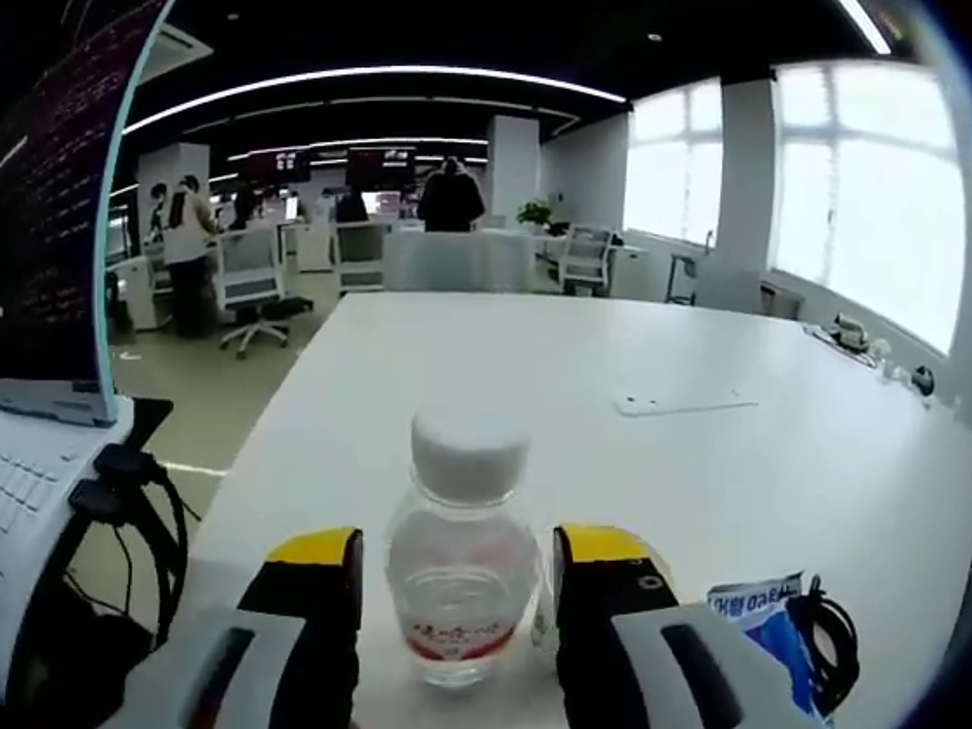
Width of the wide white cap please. 29 millimetres
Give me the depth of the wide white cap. 86 millimetres
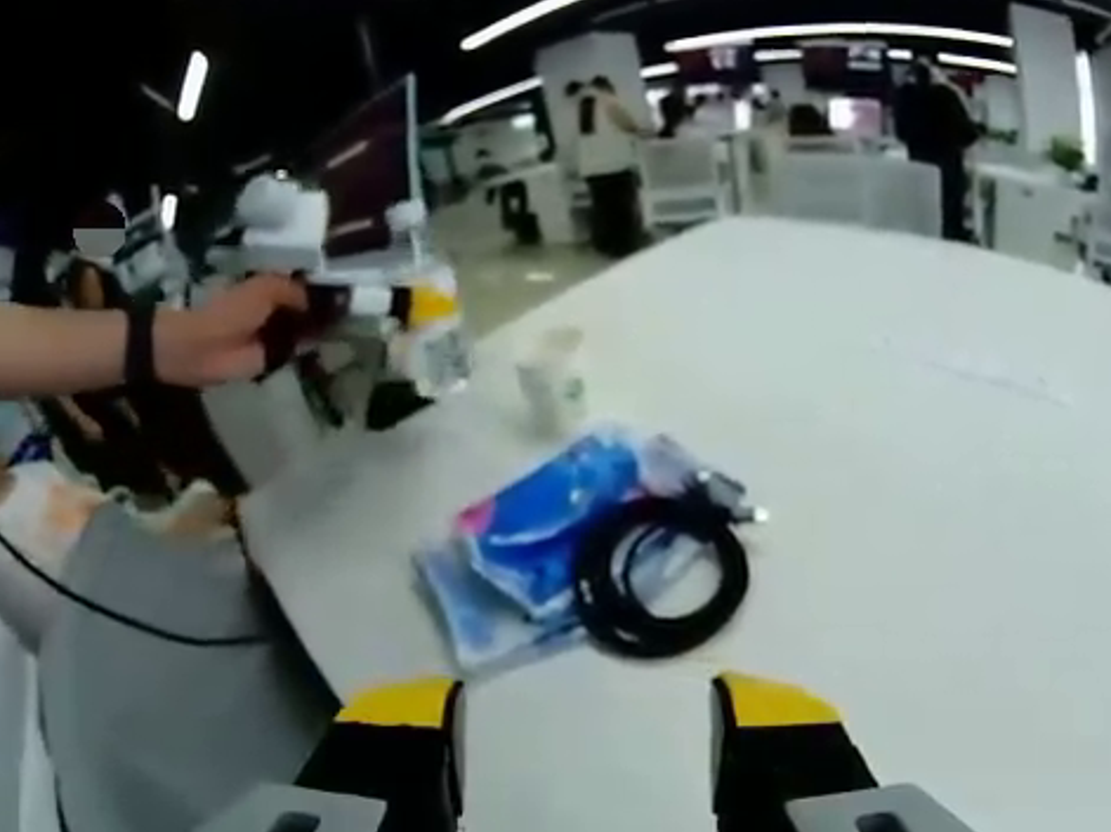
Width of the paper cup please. 52 millimetres
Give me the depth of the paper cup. 403 millimetres
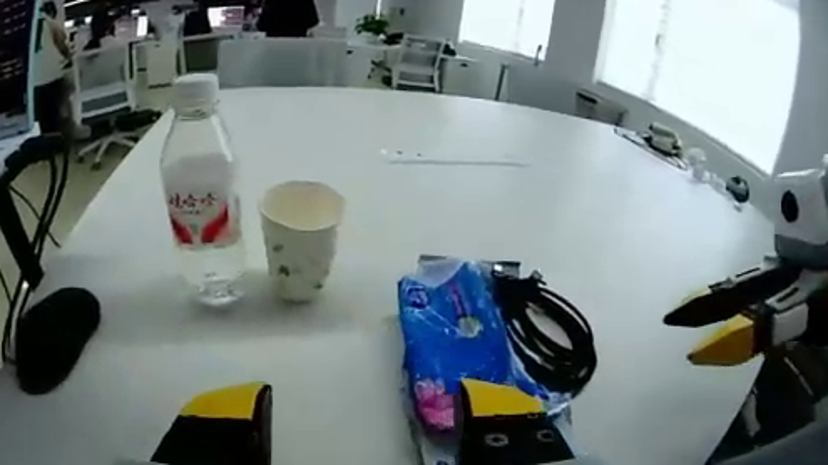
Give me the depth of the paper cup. 287 millimetres
